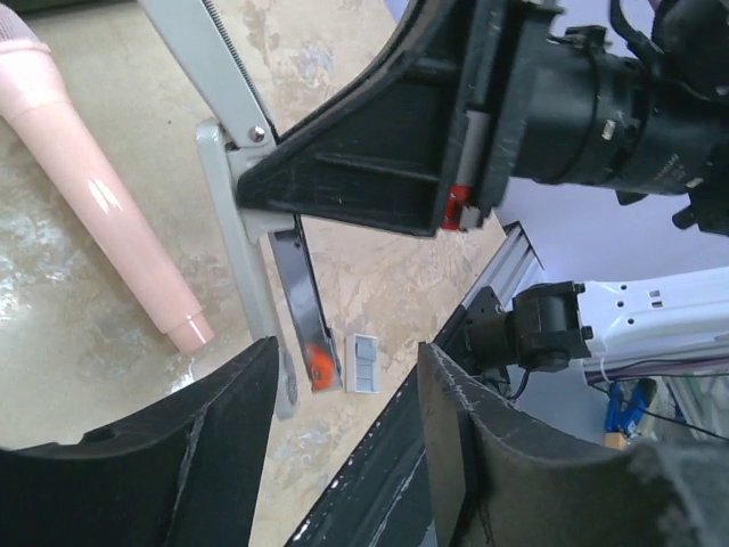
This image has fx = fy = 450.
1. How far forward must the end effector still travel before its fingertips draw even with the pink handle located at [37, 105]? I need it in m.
around 0.164 meters
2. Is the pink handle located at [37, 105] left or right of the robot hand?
left
